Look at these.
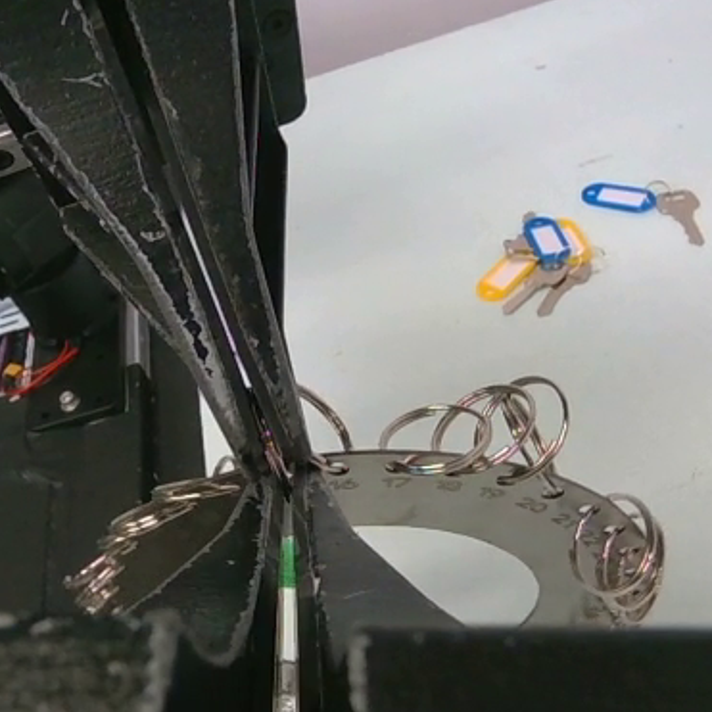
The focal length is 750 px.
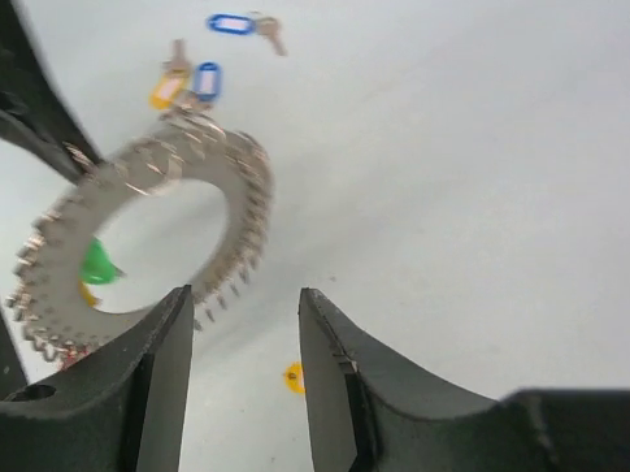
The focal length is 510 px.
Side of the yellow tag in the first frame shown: right.
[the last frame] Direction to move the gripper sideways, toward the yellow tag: left.
